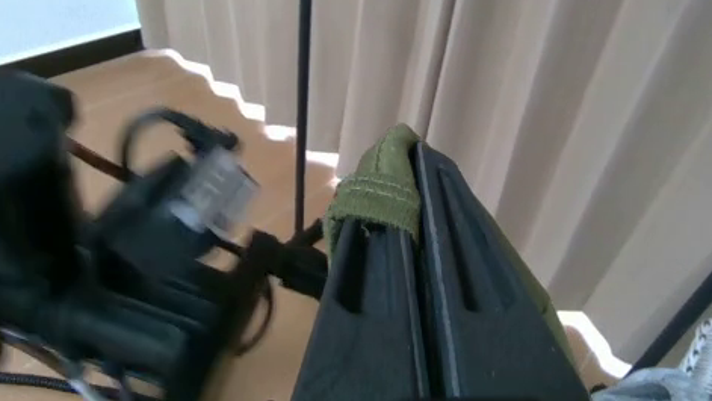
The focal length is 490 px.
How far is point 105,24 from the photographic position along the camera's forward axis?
5.784 feet

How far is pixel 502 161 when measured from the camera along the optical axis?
3.308 feet

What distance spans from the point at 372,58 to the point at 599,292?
0.707 meters

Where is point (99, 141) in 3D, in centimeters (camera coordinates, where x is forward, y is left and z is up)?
(148.2, 76.7, 17.7)

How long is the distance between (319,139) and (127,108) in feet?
2.212

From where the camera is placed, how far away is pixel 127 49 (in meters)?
1.812

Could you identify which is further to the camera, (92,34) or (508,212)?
(92,34)

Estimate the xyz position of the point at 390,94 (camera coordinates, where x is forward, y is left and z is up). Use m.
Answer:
(1.104, -0.079, 0.240)

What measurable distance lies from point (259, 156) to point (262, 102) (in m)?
0.169

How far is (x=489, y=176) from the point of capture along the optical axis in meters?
1.078

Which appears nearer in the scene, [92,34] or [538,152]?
[538,152]

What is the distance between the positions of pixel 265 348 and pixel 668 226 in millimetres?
806

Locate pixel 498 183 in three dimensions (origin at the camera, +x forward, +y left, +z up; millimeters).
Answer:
(1041, -304, 36)

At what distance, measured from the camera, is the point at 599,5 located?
0.728 metres

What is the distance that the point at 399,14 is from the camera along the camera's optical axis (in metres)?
0.968

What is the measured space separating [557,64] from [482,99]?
0.604 feet

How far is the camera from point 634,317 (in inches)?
38.83

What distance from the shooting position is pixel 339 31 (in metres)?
1.139

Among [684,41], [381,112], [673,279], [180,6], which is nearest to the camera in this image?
[684,41]

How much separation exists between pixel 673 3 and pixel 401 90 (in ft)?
1.777

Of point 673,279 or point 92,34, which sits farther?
point 92,34

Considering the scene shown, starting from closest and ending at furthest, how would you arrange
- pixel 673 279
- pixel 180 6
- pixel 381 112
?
pixel 673 279
pixel 381 112
pixel 180 6

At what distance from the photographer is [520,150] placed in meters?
0.951
